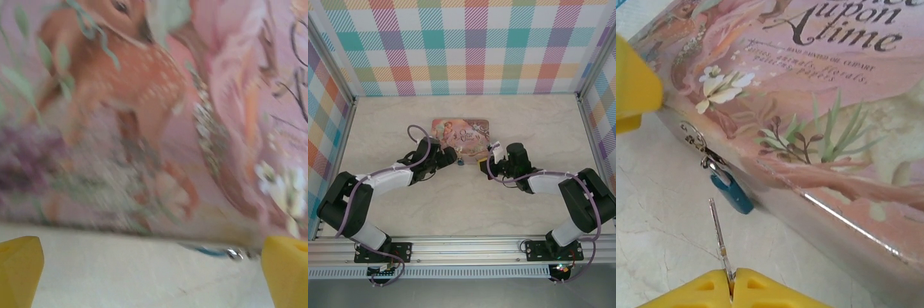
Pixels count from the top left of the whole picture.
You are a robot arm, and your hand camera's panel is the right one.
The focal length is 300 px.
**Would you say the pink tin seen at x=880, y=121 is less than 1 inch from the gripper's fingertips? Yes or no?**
No.

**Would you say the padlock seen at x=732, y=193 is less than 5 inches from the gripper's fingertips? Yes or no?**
Yes.

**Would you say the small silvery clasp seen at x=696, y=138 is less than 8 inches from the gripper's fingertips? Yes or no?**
Yes.

